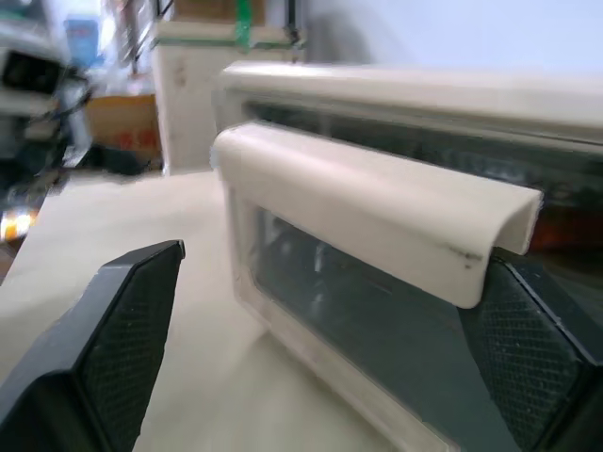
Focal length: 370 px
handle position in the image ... (377, 217)
